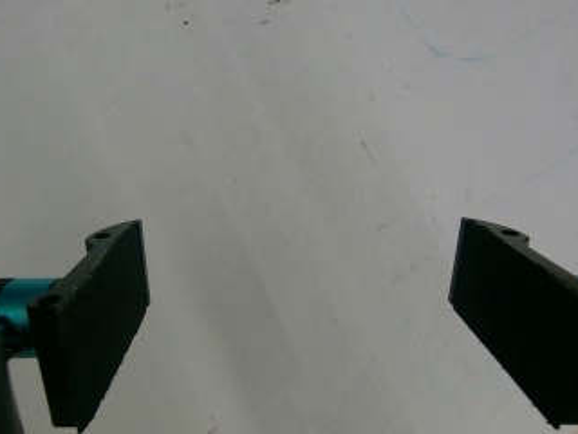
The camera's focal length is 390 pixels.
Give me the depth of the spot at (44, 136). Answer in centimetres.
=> 18.3 cm
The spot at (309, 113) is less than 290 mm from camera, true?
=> yes
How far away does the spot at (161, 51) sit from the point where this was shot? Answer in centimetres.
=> 19.9 cm
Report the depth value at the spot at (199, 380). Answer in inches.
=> 7.2 in
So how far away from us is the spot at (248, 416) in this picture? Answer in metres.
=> 0.186 m
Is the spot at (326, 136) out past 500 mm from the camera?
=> no
